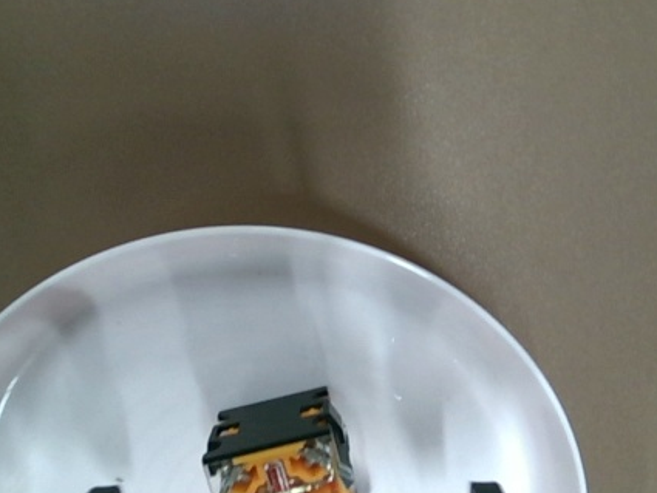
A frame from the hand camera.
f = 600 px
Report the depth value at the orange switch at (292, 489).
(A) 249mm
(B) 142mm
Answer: B
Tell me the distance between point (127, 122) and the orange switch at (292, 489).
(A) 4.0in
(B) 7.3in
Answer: A
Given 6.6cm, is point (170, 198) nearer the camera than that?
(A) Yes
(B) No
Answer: B
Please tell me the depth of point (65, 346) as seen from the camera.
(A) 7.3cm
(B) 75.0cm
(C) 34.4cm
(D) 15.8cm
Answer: D
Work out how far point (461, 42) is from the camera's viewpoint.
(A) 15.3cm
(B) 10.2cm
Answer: A
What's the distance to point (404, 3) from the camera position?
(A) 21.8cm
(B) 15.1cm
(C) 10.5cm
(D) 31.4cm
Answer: B
